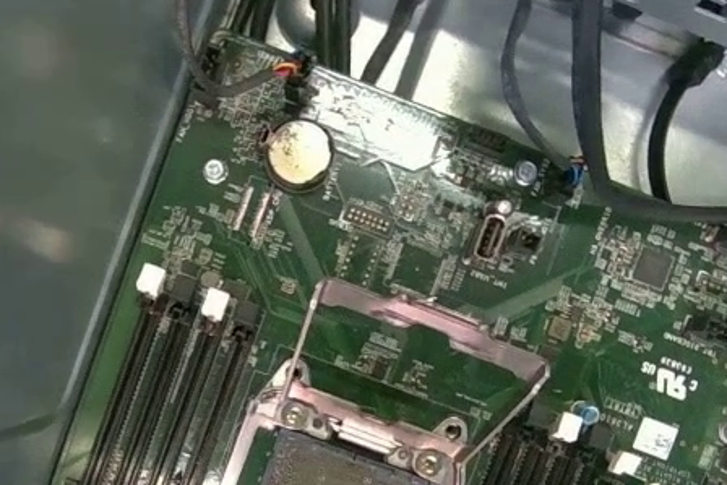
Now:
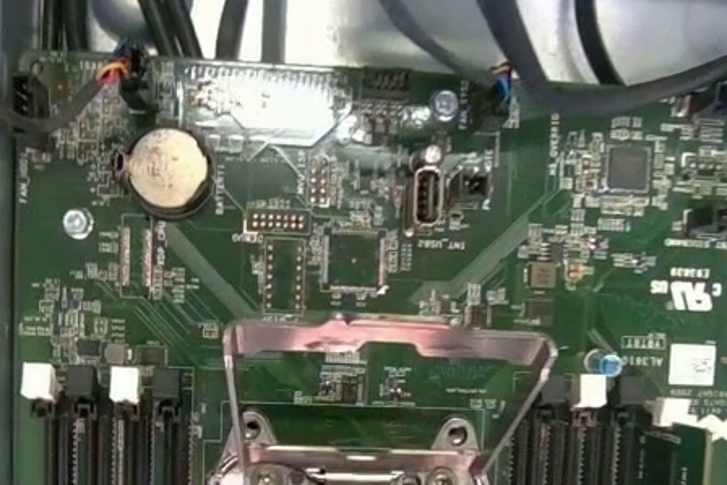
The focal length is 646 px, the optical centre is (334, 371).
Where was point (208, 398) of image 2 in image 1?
[269, 338]
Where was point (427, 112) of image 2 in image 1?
[510, 174]
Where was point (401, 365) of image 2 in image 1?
[427, 362]
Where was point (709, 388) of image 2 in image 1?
[663, 461]
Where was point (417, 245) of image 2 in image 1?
[470, 273]
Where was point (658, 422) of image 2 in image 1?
[612, 469]
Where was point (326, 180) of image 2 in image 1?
[416, 201]
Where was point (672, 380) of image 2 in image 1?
[636, 445]
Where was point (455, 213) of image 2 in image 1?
[506, 258]
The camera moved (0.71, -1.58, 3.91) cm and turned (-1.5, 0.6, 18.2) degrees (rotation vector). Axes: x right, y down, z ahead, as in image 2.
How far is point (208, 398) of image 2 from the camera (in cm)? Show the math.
In image 1: (269, 338)
Lens distortion: small
With the camera's turn undone = (269, 338) rotated by (1.5, -0.6, -18.2) degrees = (252, 344)
Shift in y = 344 - 398 = -54 px
Pixels from centre = 344 - 371 = -27 px
Depth = (focal length × move down - pixels from centre × move ahead) / shift = (646 × (-1.58) - (-27) × 3.91) / (-54) = (-1020.68 - (-105.57)) / (-54) = -915.11 / (-54) = 16.9 cm
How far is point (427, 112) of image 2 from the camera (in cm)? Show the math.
In image 1: (510, 174)
Lens distortion: small
With the camera's turn undone = (510, 174) rotated by (1.5, -0.6, -18.2) degrees = (431, 112)
Shift in x = 431 - 427 = 4 px, too small to triangulate
Depth by eye ≈ 17.2 cm
